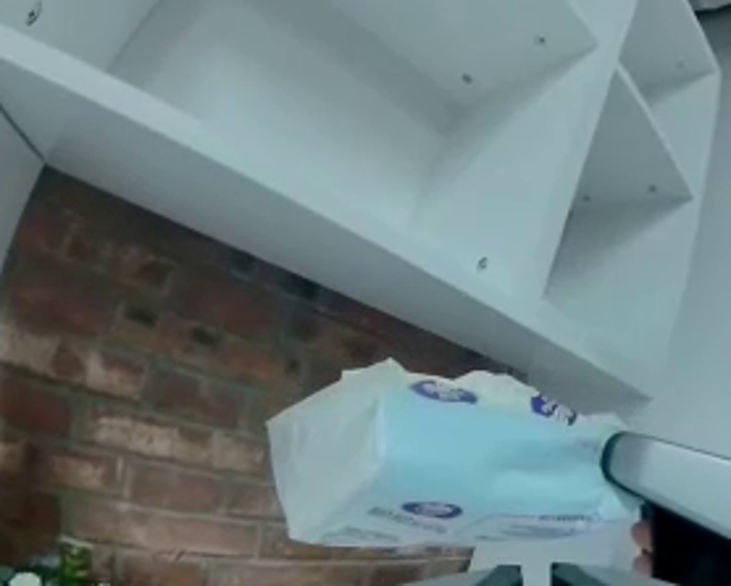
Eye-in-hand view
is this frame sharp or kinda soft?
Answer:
It's a bit soft and blurry, with fine print not readable.
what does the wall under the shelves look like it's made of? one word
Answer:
Brick
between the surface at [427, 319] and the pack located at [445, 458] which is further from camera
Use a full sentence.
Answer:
Of the two, the surface at [427, 319] and the pack located at [445, 458], the farther is the surface at [427, 319].
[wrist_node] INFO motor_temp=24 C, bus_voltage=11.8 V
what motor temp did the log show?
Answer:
The log showed a motor temp of 24 C.
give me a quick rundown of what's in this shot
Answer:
A gripper is holding a light blue and white plastic-wrapped pack below empty white shelving, with a brick-patterned wall behind.
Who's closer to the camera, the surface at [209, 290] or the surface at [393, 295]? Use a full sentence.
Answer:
In the depth comparison of the surface at [209, 290] and the surface at [393, 295], the closer one is the surface at [393, 295].
